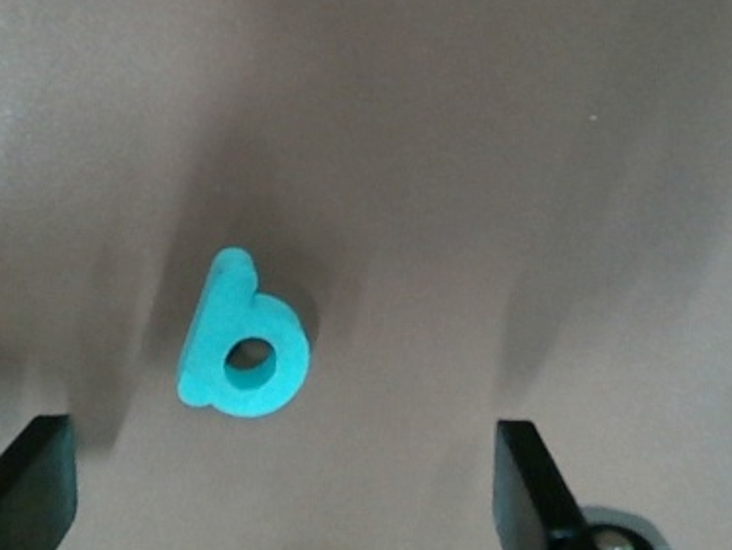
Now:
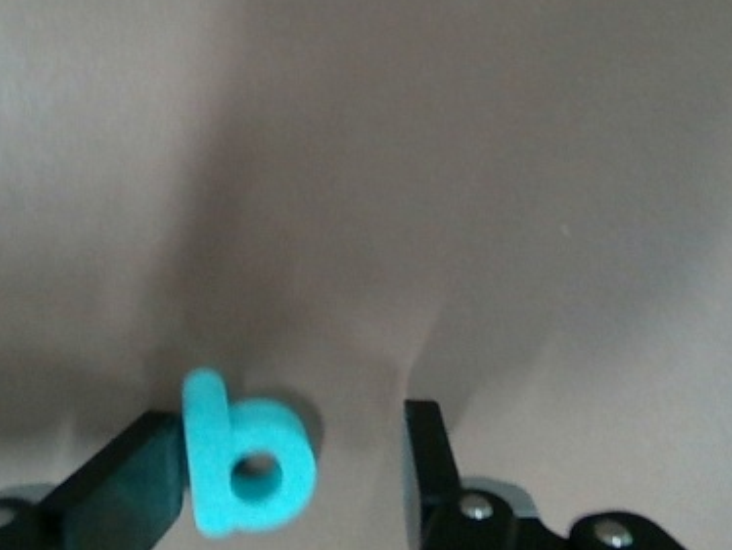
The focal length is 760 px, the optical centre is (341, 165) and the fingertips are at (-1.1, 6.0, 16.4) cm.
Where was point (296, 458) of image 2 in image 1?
[292, 351]
